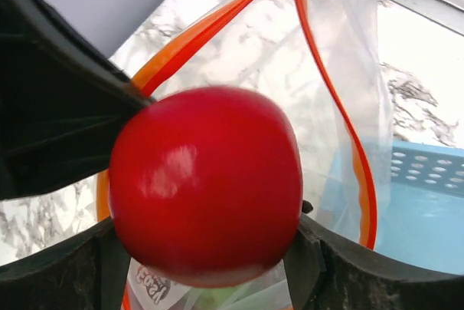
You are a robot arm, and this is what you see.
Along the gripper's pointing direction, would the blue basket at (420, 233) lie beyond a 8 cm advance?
no

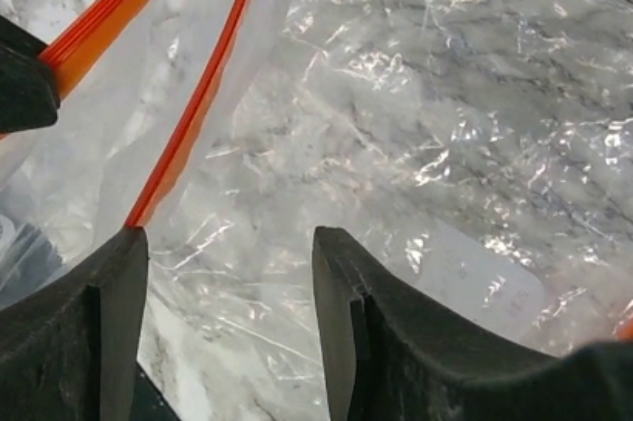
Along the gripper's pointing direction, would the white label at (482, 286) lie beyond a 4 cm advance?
yes

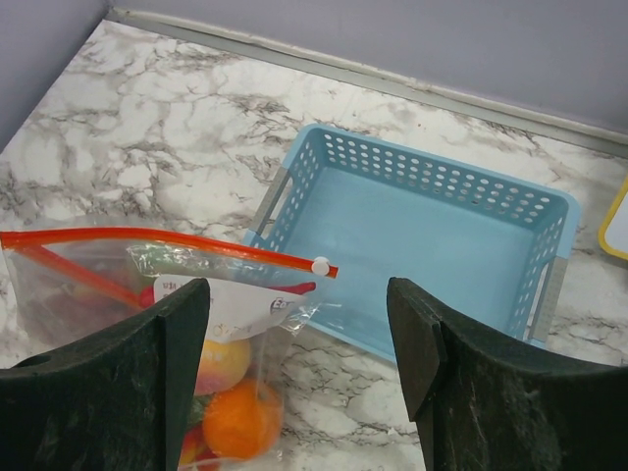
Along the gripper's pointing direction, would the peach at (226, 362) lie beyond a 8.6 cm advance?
no

